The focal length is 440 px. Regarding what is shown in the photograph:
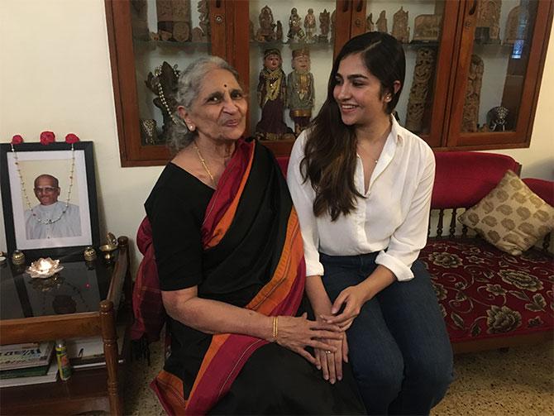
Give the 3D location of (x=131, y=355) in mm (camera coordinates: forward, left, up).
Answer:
(1782, 596, -601)

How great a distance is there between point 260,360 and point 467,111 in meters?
1.72

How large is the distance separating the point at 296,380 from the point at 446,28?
1.71 meters

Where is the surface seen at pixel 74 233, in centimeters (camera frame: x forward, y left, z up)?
(182, 85, -11)

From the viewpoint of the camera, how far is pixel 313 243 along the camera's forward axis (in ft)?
4.72

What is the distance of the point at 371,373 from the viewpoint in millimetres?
1215

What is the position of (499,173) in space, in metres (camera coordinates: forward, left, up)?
(2.12, -1.08, 0.17)

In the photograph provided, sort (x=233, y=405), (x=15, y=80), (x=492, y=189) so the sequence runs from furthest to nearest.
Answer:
(x=492, y=189) > (x=15, y=80) > (x=233, y=405)

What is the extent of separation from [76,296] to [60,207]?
0.48 metres

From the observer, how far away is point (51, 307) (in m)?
1.44

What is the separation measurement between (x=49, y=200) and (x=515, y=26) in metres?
2.33

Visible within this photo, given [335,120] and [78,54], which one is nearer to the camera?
[335,120]

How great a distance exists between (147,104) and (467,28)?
1488mm

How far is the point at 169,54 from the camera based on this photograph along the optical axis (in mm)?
1871

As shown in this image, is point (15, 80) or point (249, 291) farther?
point (15, 80)

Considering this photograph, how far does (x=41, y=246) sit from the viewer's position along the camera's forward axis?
5.88 feet

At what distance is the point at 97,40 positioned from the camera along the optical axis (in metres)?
1.71

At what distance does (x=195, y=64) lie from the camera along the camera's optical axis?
1.30 m

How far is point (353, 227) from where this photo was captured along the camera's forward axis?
141 cm

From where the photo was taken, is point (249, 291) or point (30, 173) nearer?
point (249, 291)

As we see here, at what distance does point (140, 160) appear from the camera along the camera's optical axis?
74.0 inches

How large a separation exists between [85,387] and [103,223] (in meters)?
0.70

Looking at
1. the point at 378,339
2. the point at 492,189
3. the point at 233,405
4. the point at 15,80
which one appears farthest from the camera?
the point at 492,189
